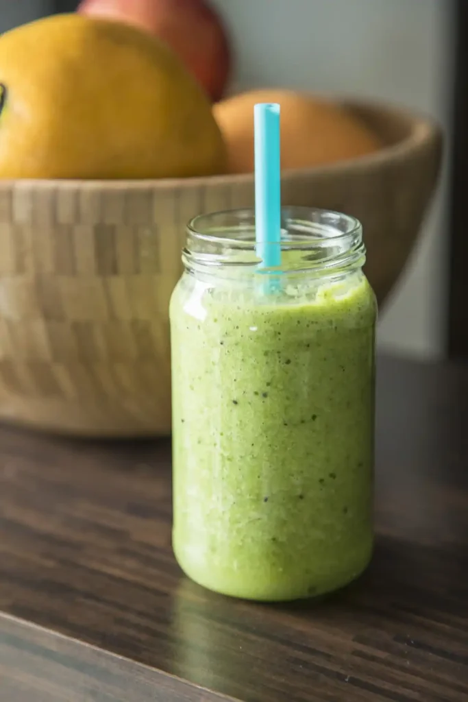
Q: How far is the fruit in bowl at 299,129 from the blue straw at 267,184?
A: 128 mm.
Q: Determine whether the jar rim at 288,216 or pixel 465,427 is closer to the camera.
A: The jar rim at 288,216.
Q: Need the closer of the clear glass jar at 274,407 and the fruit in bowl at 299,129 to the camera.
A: The clear glass jar.
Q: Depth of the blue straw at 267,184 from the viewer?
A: 481 mm.
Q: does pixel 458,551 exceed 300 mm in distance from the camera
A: Yes.
